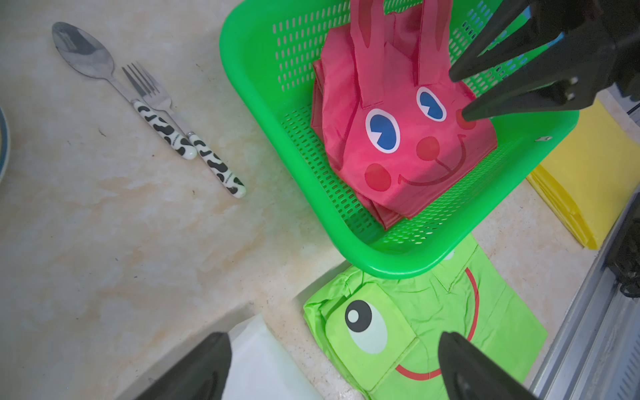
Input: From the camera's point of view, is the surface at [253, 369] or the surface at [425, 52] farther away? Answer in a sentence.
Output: I'd go with the surface at [425, 52].
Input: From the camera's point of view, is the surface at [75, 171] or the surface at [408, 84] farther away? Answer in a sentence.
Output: I'd go with the surface at [408, 84].
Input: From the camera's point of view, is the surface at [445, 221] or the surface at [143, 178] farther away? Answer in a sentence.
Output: I'd go with the surface at [143, 178].
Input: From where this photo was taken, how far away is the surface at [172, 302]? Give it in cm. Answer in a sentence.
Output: Its depth is about 20.6 centimetres.
